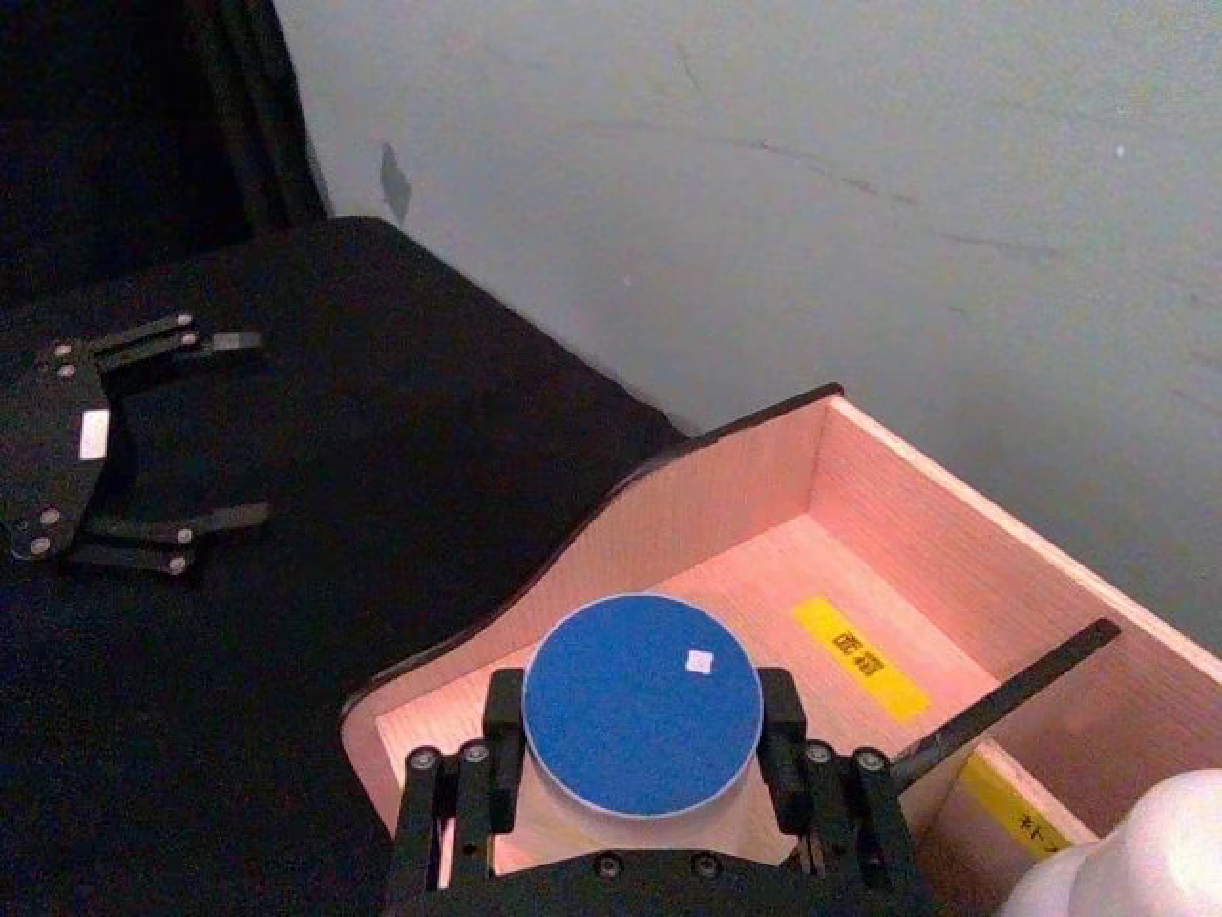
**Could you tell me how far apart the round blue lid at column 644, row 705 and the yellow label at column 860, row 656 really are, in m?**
0.121 m

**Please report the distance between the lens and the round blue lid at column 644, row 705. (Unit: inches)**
5.7 in

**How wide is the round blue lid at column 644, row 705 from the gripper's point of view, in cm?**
4.6 cm

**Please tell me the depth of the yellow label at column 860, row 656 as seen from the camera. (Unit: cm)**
24.0 cm

